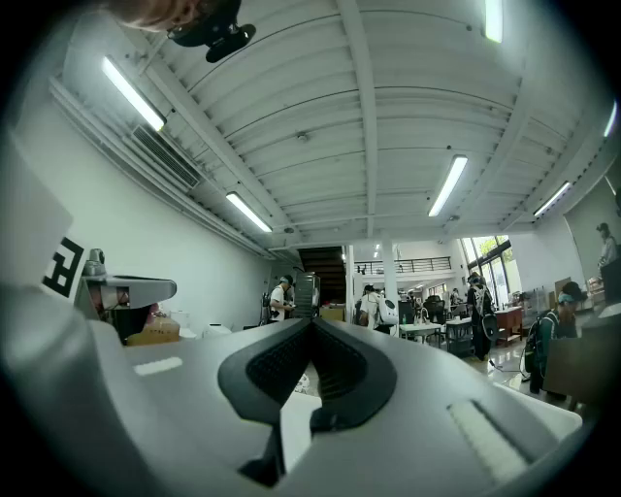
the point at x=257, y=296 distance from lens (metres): 4.14
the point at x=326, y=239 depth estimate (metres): 3.45
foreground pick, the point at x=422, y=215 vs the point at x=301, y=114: point at x=301, y=114
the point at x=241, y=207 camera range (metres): 2.11
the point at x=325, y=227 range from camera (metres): 3.27
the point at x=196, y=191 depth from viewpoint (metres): 2.22
